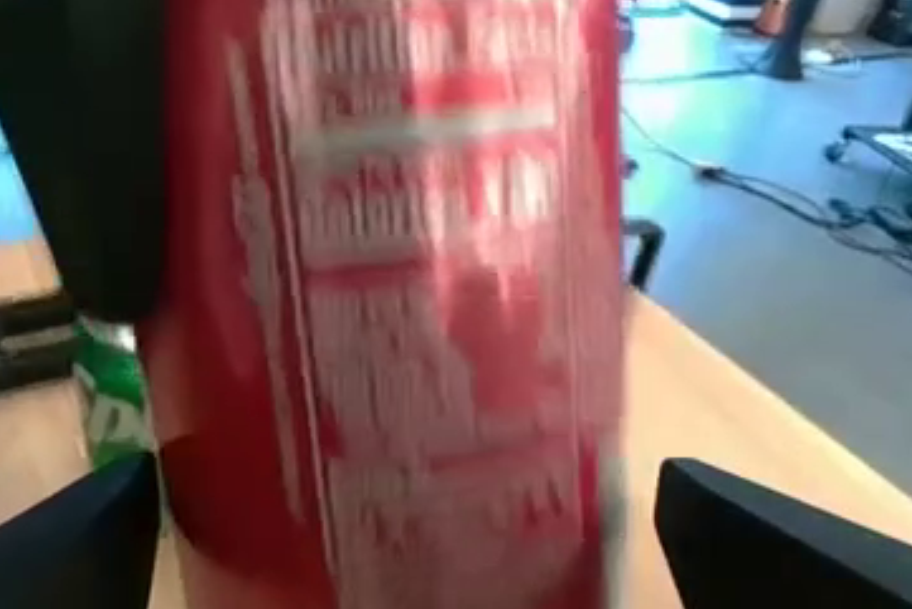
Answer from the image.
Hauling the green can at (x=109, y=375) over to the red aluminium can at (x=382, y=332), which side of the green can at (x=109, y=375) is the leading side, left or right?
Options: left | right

right

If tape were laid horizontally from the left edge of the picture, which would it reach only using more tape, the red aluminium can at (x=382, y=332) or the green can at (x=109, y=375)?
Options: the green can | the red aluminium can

the red aluminium can

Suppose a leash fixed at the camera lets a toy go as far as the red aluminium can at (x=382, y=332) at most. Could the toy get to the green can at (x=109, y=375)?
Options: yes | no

no

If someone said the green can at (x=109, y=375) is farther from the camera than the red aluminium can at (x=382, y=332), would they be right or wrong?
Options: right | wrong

right

